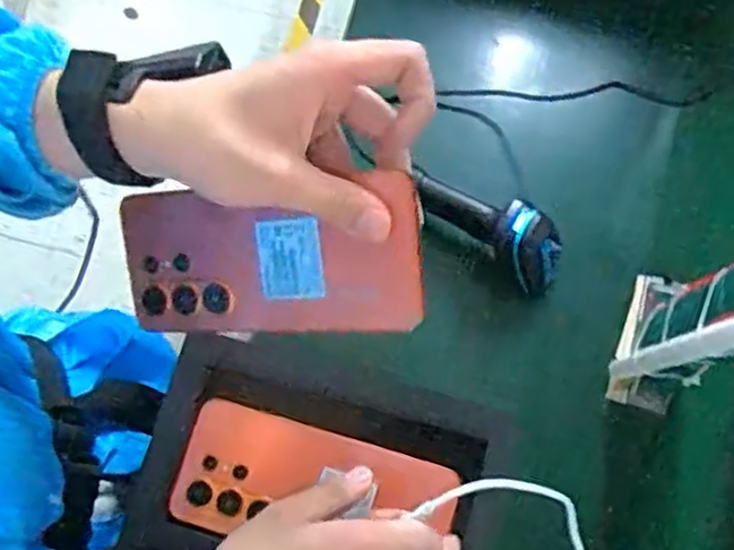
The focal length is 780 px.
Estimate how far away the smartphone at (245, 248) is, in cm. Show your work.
Edge pixels: (127, 265), (420, 250)
Actual size across the view: about 15.2 cm
Size in pixels = sqrt((420 - 127)^2 + (265 - 250)^2) = 293 px
Depth = focal length * actual size / size in pixels = 780 * 15.2 / 293 = 40.5 cm
